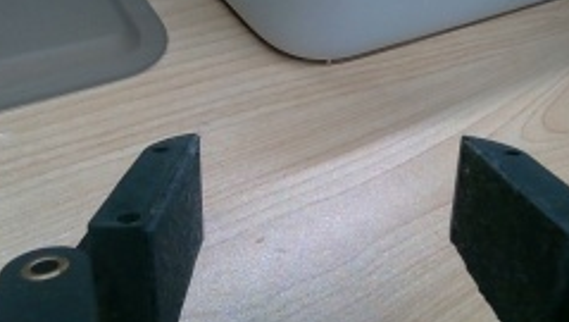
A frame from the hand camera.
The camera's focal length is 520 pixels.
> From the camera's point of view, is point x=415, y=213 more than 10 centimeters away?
yes
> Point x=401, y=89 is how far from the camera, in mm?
212 millimeters
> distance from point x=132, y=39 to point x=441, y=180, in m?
0.128 meters
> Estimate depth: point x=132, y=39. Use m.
0.200 meters
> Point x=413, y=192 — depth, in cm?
17.5 centimeters
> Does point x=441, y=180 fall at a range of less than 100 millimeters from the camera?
no
